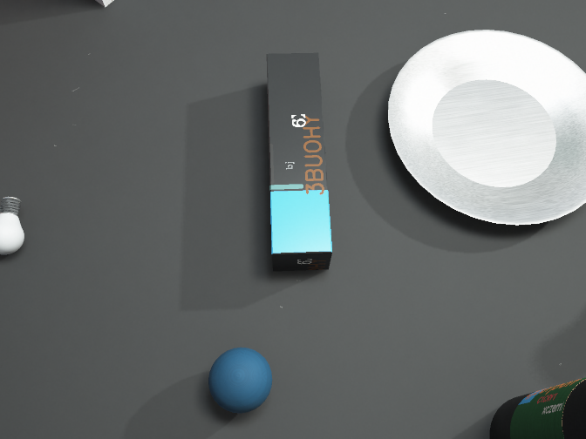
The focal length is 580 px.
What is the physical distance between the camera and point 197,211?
46.3cm

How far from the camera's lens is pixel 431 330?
428 millimetres

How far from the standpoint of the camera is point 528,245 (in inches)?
17.92

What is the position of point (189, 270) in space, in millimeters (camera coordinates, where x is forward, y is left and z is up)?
(444, 79, -39)

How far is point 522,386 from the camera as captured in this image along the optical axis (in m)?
0.41

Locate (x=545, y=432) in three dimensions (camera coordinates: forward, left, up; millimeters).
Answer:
(313, -137, -116)

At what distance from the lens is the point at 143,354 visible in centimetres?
42.0

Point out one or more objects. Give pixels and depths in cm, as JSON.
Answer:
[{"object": "bulb", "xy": [5, 228], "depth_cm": 42.9}, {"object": "plate", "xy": [501, 127], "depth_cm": 49.2}, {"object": "box", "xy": [297, 164], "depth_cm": 43.4}, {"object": "ball", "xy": [240, 380], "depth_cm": 37.2}]

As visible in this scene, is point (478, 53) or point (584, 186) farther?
point (478, 53)

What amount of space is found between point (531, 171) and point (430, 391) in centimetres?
20.1

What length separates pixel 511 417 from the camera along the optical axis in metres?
0.37

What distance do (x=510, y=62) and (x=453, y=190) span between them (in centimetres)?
14.2

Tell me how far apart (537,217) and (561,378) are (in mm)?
119

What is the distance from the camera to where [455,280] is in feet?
1.46

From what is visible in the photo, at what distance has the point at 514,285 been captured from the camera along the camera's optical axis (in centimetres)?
44.2

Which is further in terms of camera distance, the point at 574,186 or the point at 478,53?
the point at 478,53

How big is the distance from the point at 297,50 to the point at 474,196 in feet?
0.67
